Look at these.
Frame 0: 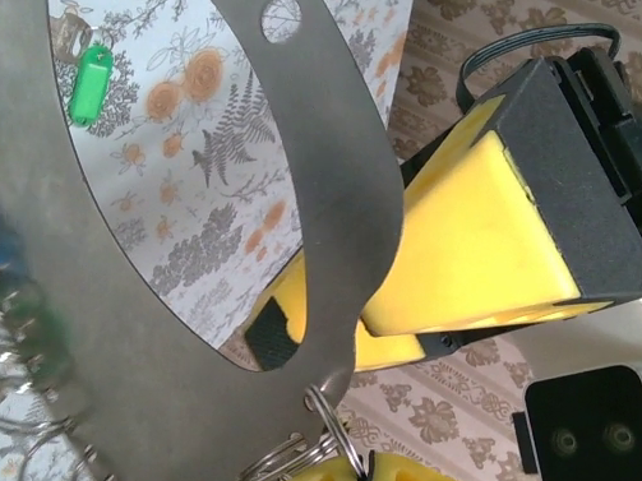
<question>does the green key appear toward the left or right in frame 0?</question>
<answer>left</answer>
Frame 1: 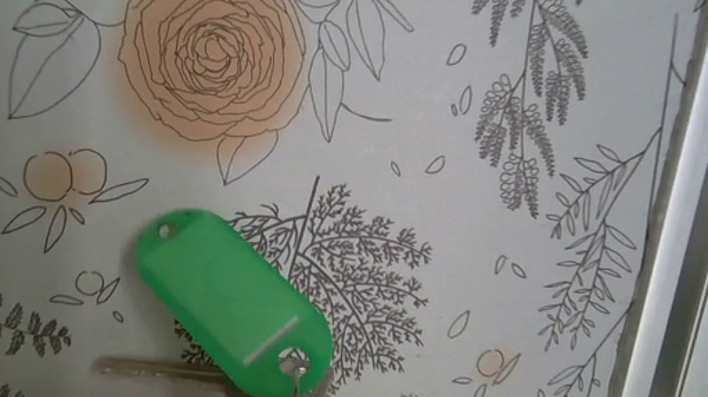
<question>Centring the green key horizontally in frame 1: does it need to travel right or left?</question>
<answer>right</answer>
